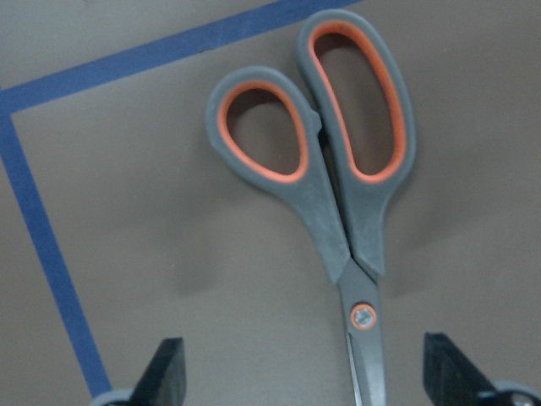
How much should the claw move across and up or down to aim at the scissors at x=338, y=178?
1.5 cm right; 6.8 cm up.

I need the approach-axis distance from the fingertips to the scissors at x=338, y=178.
About 0.9 cm.

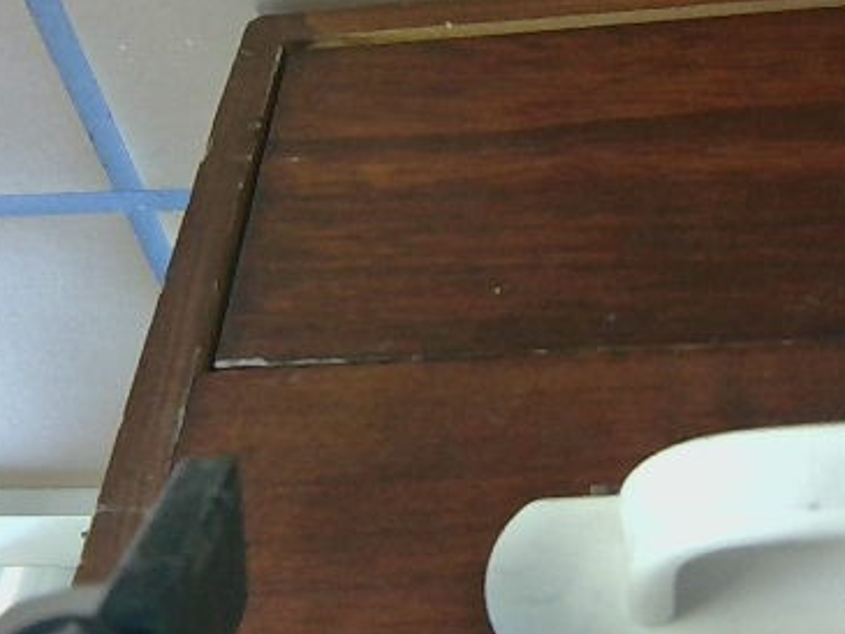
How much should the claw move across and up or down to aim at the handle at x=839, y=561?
4.0 cm right; 1.3 cm down.

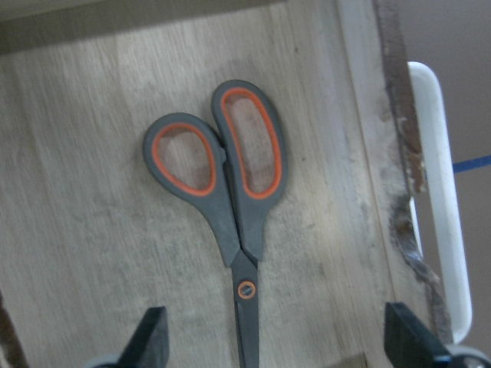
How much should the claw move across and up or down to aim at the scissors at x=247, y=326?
1.2 cm left; 3.0 cm down.

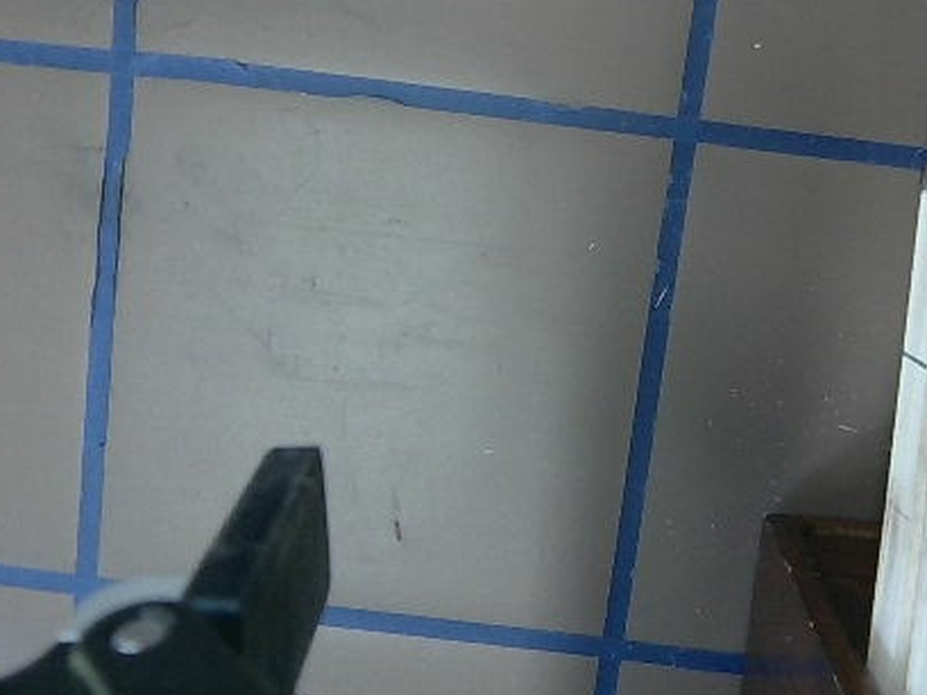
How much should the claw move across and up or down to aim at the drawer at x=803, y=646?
7.0 cm right; 16.7 cm down.

